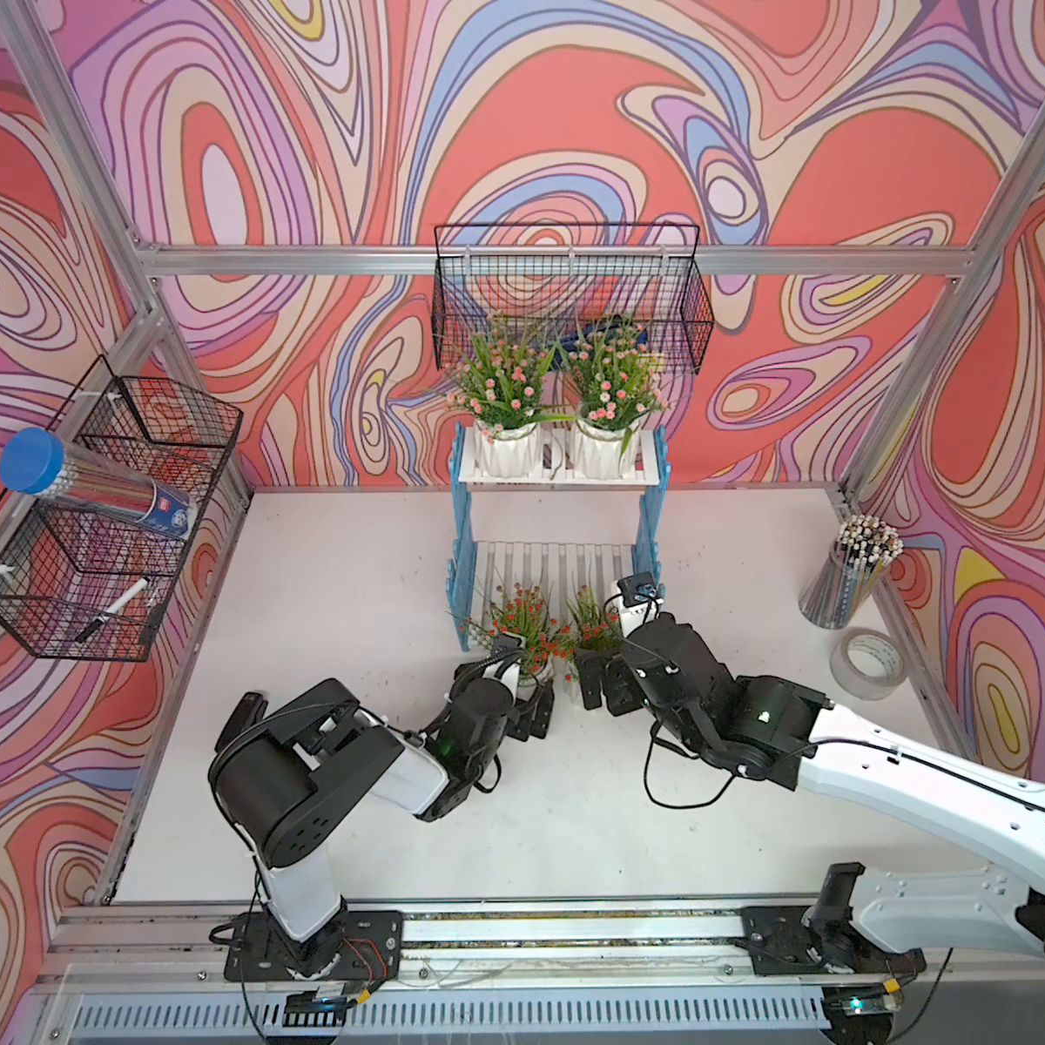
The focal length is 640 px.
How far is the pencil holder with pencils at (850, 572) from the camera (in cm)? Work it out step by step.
Actual span ≈ 18.6 cm
Opposite edges: (817, 620), (883, 523)
Apparent span = √((883 - 817)² + (620 - 523)²) = 117 px
Distance = focal length × actual span / apparent span = 640 × 18.6 / 117 = 101.7 cm
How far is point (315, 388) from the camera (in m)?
1.092
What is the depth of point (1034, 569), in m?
0.824
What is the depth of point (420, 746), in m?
0.668
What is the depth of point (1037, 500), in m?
0.817
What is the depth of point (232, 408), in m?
0.867
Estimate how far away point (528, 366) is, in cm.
77.4
